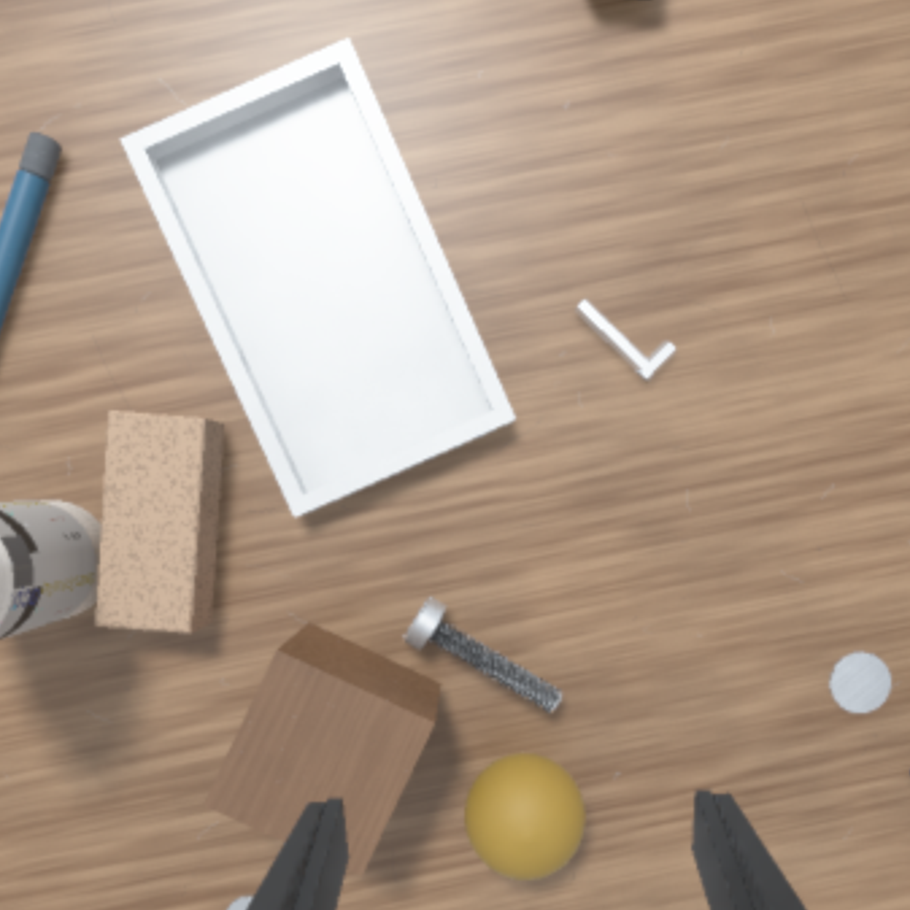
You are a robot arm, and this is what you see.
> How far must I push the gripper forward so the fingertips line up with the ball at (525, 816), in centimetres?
roughly 12.8 cm
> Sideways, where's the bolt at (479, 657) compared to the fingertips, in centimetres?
1.1 cm to the left
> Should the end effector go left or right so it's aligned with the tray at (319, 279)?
left
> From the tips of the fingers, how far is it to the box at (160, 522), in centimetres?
roughly 20.6 cm
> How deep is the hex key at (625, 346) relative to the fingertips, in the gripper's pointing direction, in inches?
roughly 8.3 in
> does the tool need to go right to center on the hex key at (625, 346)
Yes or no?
yes
